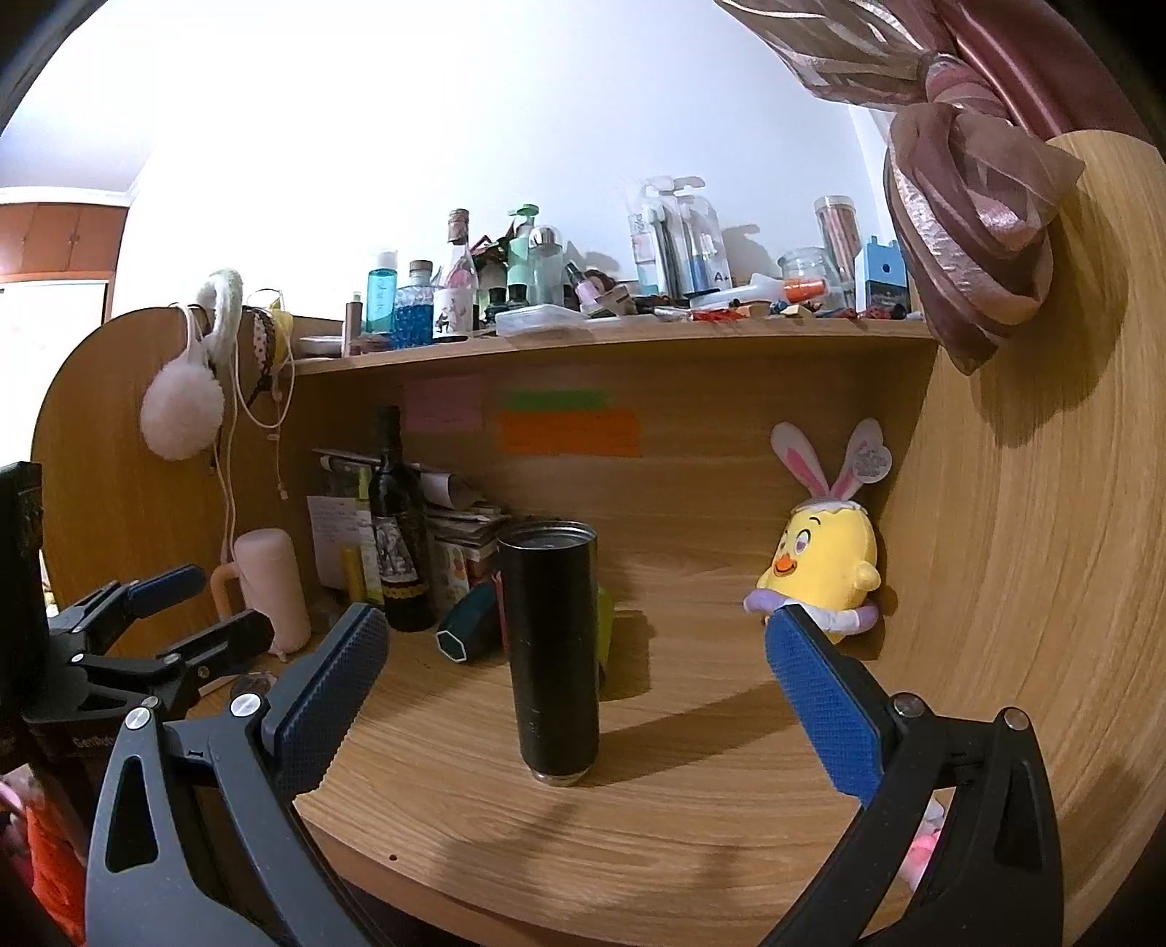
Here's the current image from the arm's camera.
Looking at the picture, what's the actual width of the black cylindrical cup in centimeters? -> Measured across, the black cylindrical cup comes to 5.8 centimetres.
depth of the black cylindrical cup
I need it in centimeters. -> The estimated depth of the black cylindrical cup from the camera is 26.2 centimetres.
What depth does the camera see the chick plush at in centimeters? -> In camera coordinates, the chick plush has a depth of 42.3 centimetres.
